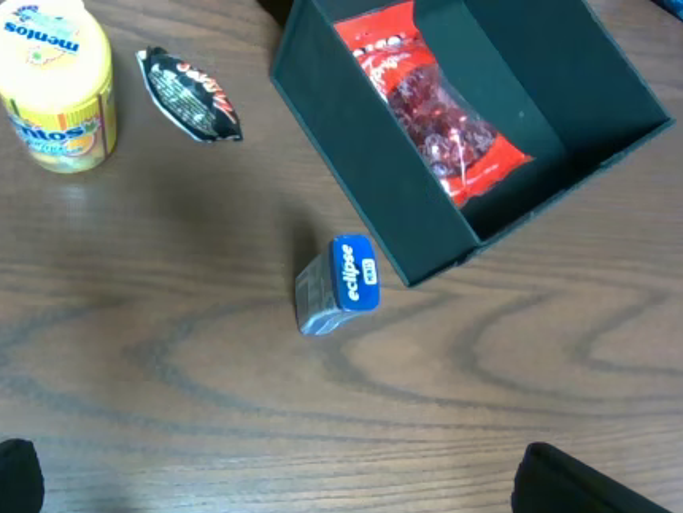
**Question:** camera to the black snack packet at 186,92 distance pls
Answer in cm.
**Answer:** approx. 32.9 cm

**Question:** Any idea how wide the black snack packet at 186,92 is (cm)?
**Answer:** approx. 3.5 cm

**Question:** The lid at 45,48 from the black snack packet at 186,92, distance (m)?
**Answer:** approx. 0.109 m

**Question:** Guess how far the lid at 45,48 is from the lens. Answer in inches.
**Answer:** approx. 9.1 in

